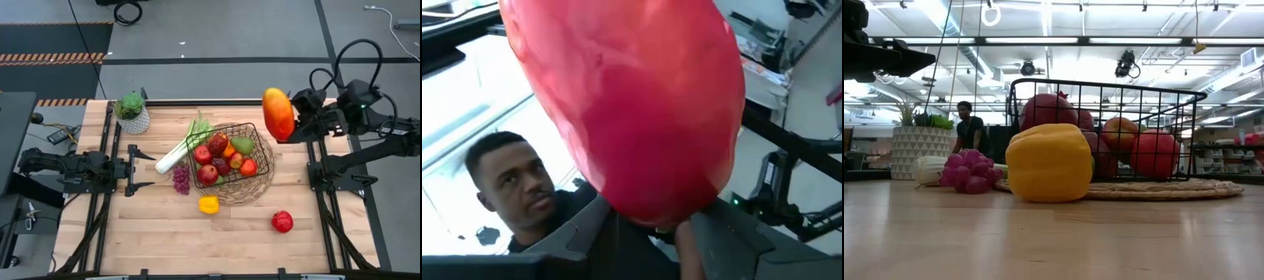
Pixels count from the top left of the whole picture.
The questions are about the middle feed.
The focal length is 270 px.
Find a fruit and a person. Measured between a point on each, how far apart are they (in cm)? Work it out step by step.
Fruit: at (634, 99), depth ≈ 6.6 cm
Person: at (518, 195), depth ≈ 60.5 cm
Offset in the image plane ≈ 28.2 cm
Depth offset = 60.5 − 6.6 = 53.9 cm
Straight-line distance = √(offset in the image plane² + depth offset²) = √(28.2² + 53.9²) = 60.8 cm
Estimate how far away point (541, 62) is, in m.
0.072
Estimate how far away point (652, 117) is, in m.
0.067
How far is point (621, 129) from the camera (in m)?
0.070
